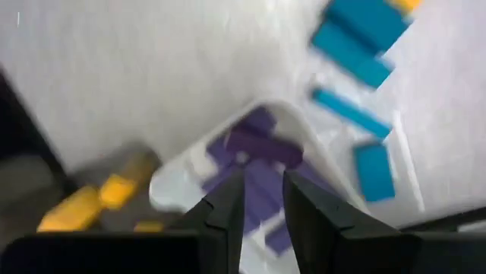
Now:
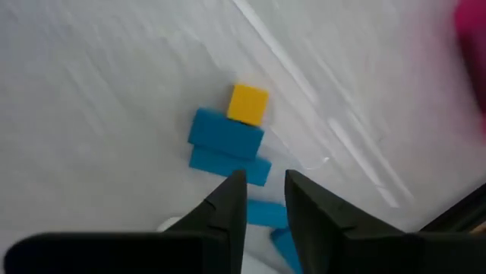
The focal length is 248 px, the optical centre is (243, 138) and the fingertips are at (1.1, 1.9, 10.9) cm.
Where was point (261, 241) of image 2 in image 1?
[341, 155]
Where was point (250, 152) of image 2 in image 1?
[389, 40]
